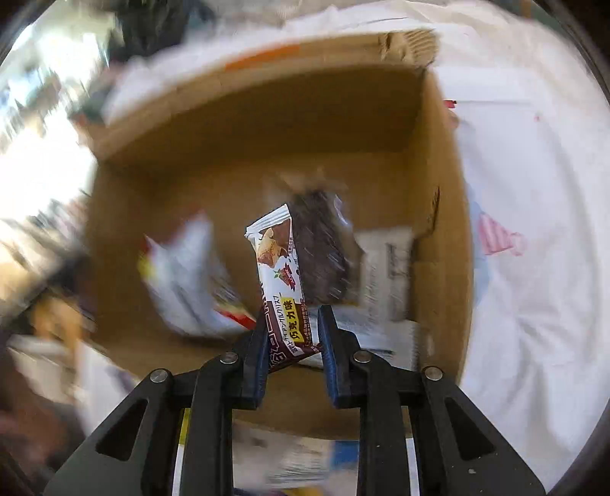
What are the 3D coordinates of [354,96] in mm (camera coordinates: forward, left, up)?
(110, -34, 90)

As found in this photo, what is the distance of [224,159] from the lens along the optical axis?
0.642ft

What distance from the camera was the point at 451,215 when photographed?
9.8 centimetres

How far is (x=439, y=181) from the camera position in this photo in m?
0.109

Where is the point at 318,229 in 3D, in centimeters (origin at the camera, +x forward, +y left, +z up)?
(18.1, -1.8, 1.9)

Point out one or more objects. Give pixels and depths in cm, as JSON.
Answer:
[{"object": "brown chocolate snack bar", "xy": [282, 275], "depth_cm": 10.8}]

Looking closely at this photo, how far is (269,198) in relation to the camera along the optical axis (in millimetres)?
200

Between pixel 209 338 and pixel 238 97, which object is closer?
pixel 238 97

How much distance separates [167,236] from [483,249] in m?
0.310

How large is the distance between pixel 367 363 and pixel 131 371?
168 millimetres

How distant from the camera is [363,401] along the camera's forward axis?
0.207ft

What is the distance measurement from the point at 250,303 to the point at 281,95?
0.158 metres

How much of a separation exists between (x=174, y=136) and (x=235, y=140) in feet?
0.163

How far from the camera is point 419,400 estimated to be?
0.198 ft

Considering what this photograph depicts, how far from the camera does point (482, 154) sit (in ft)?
0.539

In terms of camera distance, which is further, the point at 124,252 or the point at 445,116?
the point at 124,252

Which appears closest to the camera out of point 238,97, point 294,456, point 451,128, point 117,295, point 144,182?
point 451,128

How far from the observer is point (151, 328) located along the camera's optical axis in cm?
20.6
